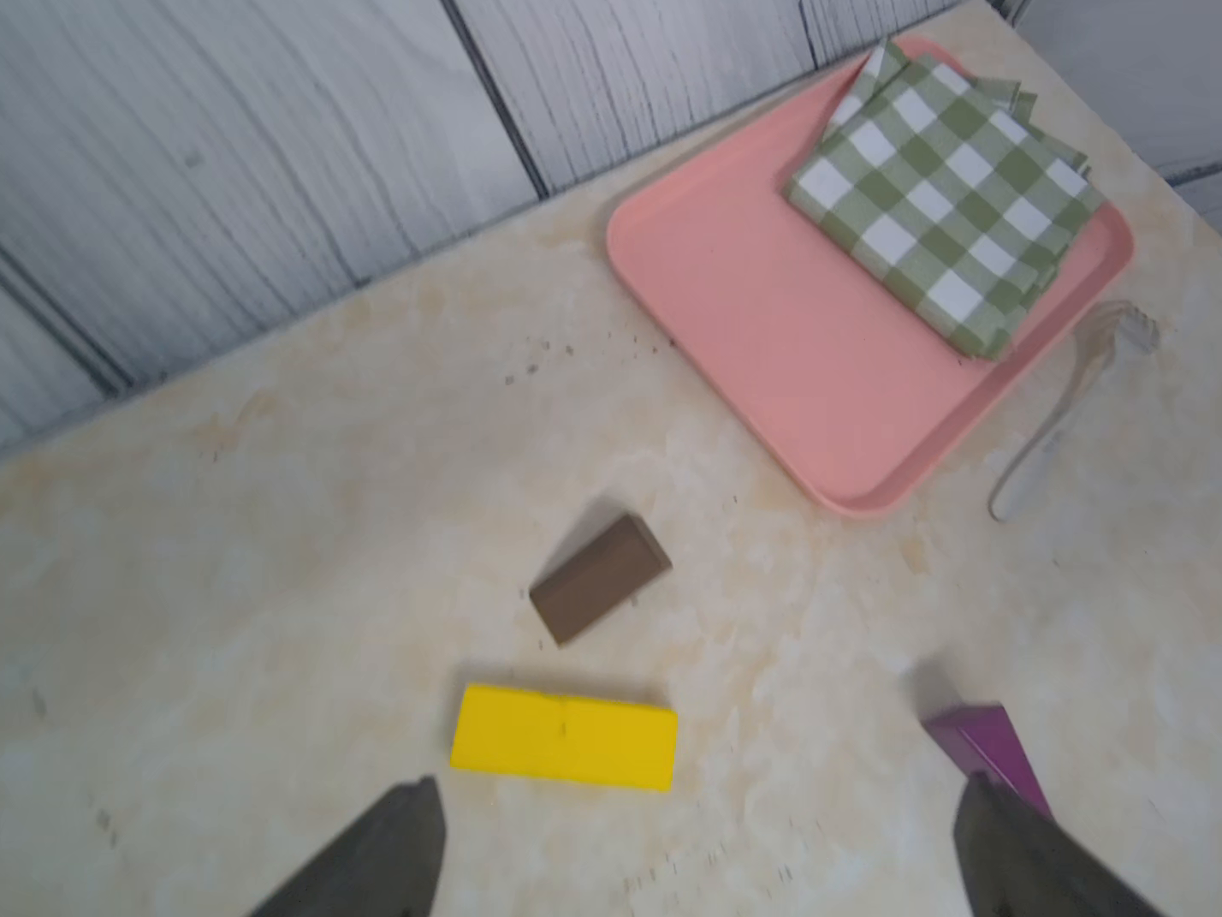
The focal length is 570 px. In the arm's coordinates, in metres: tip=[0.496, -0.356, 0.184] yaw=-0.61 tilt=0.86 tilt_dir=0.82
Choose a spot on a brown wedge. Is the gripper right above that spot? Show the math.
Brown wedge: pixel (597, 576)
Where the gripper would land: (625, 757)
Error right in the image ≈ -0.014 m
Error up in the image ≈ 0.068 m
Image right, in the arm's axes = (cos(yaw), sin(yaw)) = (cos(-0.61), sin(-0.61)) = (0.820, -0.573)
Image up, in the arm's axes = (-sin(yaw), cos(yaw)) = (0.573, 0.820)
Move = error right × image right + error up × image up = -0.014 × (0.820, -0.573) + 0.068 × (0.573, 0.820) = (0.027, 0.064) m
Target = tip + move = (0.496, -0.356) + (0.027, 0.064) = (0.523, -0.292) m
Distance to move = √(0.027² + 0.064²) = 0.069 m
Lined up (within 0.02 m)? 0.069 ≥ 0.02, so no
